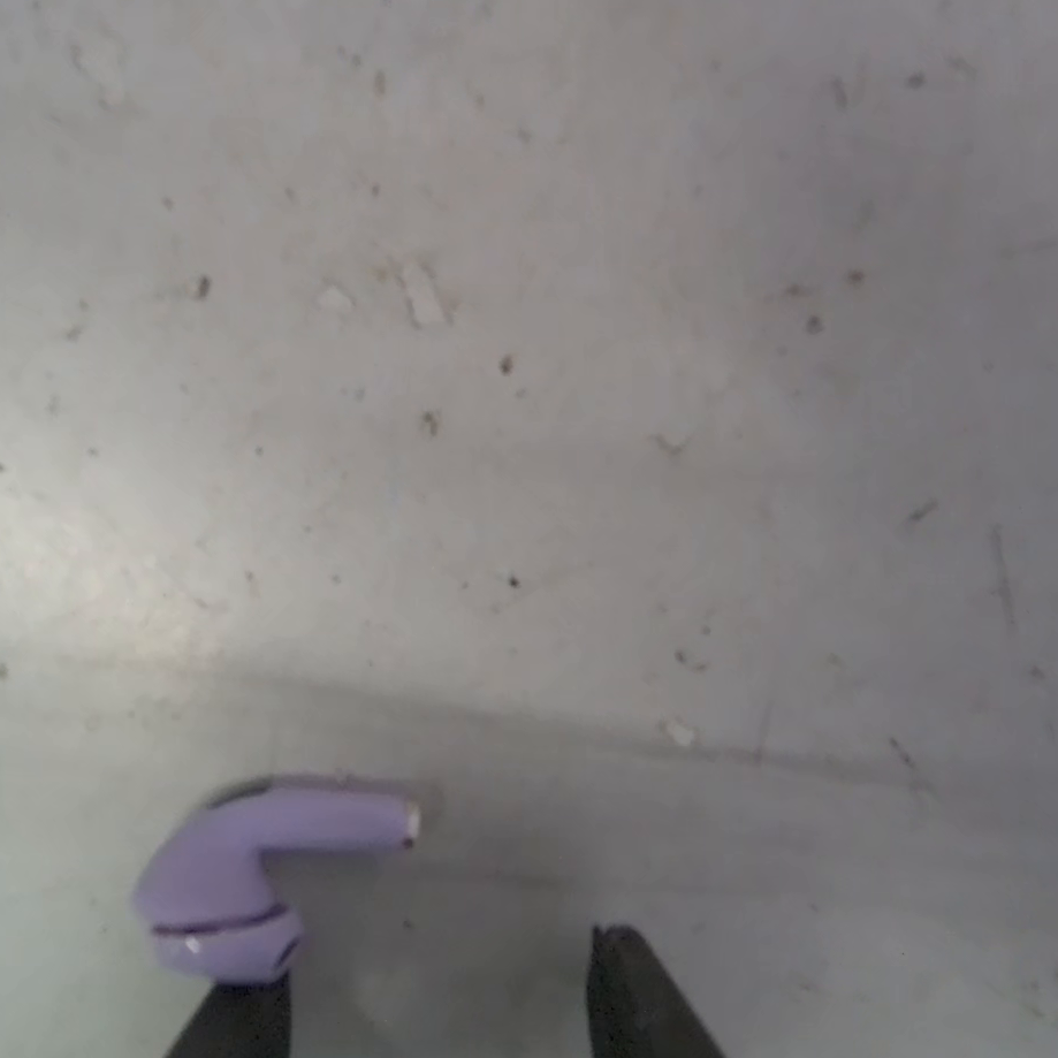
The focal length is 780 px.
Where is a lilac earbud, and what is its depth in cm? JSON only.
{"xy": [234, 890], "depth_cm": 9.2}
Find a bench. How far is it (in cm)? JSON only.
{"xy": [540, 340], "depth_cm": 8.7}
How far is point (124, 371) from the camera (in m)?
0.086
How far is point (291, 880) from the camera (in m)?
0.096
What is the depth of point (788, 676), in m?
0.094
